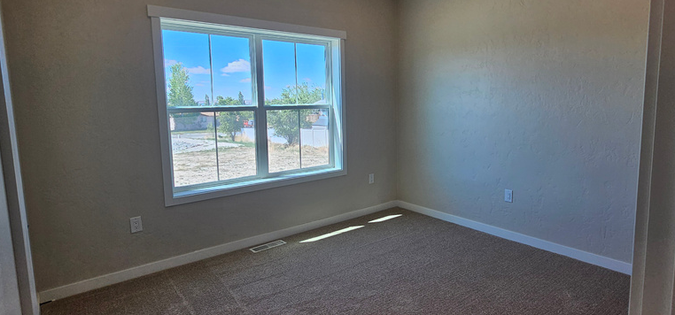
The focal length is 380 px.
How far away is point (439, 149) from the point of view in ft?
13.0

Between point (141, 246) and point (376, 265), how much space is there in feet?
5.74

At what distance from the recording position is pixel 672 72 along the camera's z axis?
35 centimetres

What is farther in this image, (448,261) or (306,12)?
(306,12)

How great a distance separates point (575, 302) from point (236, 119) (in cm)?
285

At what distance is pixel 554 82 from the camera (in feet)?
9.59

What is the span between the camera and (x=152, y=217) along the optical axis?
298 centimetres

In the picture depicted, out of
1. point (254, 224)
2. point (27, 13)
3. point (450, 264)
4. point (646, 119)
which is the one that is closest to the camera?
point (646, 119)

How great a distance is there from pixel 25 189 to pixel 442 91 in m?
3.36

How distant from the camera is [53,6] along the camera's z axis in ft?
8.13

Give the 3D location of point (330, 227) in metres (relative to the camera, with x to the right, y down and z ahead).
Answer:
(-0.05, 0.70, 3.86)

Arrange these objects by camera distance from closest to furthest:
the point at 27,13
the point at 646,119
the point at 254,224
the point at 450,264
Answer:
the point at 646,119 → the point at 27,13 → the point at 450,264 → the point at 254,224

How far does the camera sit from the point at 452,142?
12.5 feet

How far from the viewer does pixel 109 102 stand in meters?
2.73

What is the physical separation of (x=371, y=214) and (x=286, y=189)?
3.57ft

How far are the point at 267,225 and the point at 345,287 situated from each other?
3.84 ft

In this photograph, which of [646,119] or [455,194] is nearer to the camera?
[646,119]

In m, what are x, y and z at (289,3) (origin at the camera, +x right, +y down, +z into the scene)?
(-0.42, -1.37, 3.41)

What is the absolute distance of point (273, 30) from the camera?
3.37 m

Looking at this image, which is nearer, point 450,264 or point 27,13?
point 27,13

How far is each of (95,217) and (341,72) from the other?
236cm

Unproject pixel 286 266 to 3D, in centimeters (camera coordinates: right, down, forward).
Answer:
(-38, 83, 301)

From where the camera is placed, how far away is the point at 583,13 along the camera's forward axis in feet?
8.83
